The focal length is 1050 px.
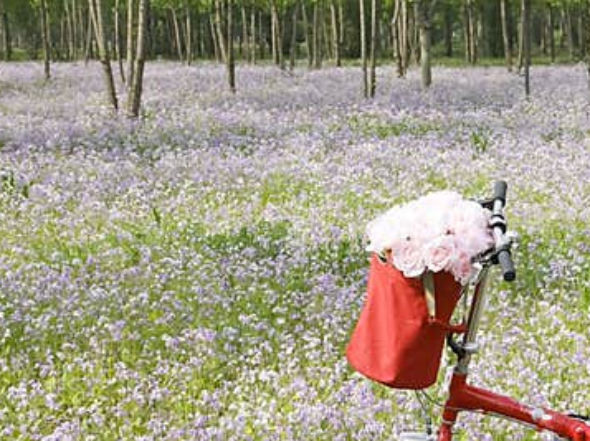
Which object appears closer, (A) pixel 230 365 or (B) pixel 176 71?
(A) pixel 230 365

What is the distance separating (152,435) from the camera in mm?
7241

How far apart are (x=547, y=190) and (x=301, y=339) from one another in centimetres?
714

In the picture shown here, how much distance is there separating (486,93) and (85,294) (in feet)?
87.5

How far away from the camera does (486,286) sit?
5423 millimetres

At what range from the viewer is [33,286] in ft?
36.5

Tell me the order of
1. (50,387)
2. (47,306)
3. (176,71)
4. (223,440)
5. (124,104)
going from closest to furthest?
1. (223,440)
2. (50,387)
3. (47,306)
4. (124,104)
5. (176,71)

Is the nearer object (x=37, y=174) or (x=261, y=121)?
(x=37, y=174)

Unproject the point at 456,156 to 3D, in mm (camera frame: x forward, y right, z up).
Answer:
(18683, 2888, 1152)

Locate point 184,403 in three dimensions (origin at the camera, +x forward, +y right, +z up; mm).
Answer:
(8162, -846, -1416)

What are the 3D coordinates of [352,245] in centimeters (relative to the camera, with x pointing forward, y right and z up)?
(1267, 70, -30)

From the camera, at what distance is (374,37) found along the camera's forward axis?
3574 cm

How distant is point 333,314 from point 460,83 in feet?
107

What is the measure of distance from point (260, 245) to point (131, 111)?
1488 centimetres

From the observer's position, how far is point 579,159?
17917 mm

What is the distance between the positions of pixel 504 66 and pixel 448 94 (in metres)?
27.5

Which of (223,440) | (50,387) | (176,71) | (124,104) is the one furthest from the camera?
(176,71)

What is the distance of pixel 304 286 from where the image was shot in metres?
11.2

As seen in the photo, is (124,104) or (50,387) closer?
(50,387)

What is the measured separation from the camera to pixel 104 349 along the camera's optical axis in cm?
944

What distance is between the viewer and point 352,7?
3060 inches

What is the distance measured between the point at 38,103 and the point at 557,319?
25509 millimetres

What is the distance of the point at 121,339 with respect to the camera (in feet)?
31.5
